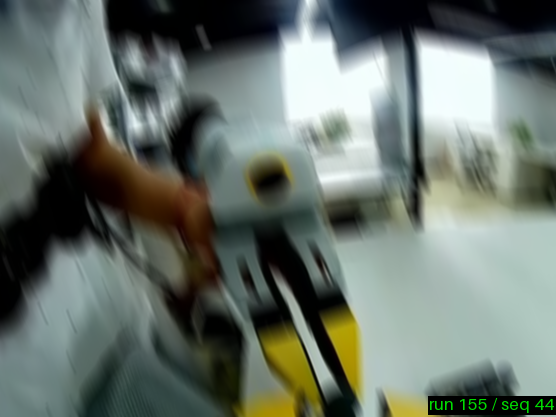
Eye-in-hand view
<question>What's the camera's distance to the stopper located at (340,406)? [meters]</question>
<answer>Roughly 0.103 m.</answer>
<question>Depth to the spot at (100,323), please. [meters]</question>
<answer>Looks like 0.183 m.</answer>
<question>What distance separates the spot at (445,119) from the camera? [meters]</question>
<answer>The spot at (445,119) sits about 4.031 m away.</answer>
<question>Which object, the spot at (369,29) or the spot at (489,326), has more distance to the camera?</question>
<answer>The spot at (369,29) lies farther out.</answer>
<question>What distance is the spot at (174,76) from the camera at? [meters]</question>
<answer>Its depth is about 2.556 m.</answer>
